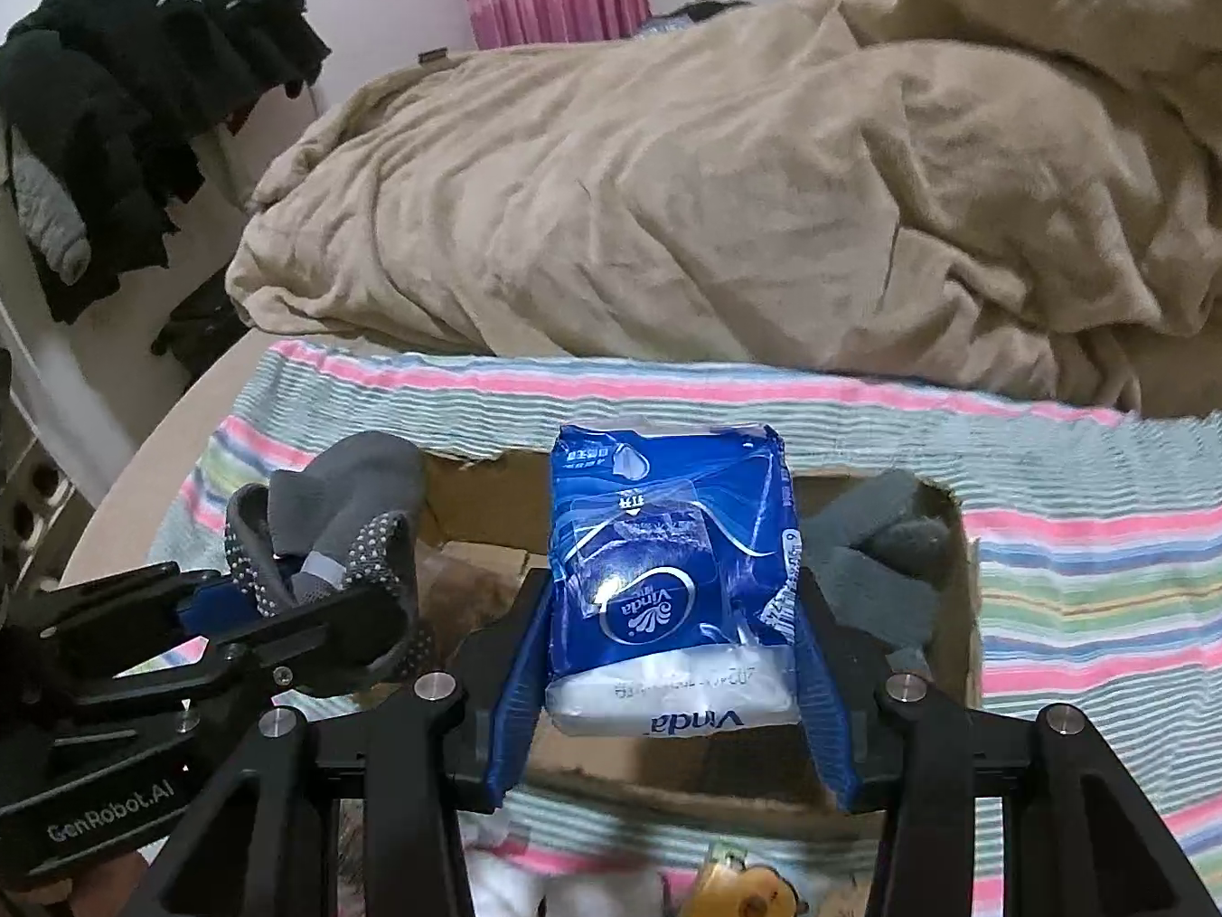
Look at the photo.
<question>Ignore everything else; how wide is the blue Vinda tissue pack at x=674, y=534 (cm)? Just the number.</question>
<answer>4.8</answer>
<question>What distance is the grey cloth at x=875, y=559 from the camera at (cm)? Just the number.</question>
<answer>18.6</answer>
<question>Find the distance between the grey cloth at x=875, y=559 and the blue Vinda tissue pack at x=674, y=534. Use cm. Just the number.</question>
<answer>10.8</answer>
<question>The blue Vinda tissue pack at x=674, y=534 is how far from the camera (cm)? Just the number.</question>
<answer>11.0</answer>
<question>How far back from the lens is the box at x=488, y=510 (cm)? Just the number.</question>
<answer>26.4</answer>
